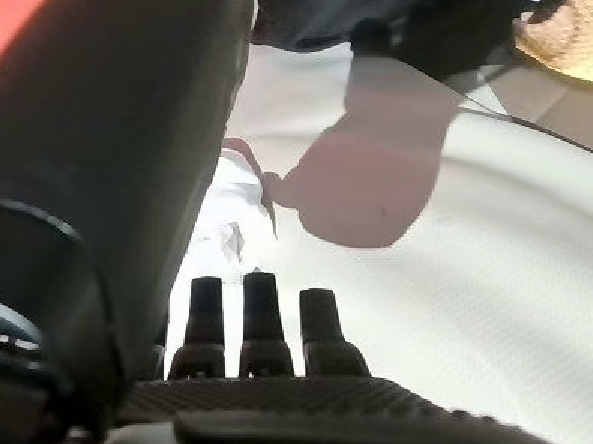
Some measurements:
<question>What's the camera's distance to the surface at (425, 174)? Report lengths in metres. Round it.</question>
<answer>0.37 metres</answer>
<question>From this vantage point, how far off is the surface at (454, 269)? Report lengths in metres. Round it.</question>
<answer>0.31 metres</answer>
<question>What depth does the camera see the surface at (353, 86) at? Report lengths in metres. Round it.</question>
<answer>0.46 metres</answer>
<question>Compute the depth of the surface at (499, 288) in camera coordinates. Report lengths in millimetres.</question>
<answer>293 millimetres</answer>
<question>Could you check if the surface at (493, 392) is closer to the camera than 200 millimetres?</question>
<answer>no</answer>
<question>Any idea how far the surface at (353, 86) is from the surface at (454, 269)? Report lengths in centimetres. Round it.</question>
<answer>22 centimetres</answer>
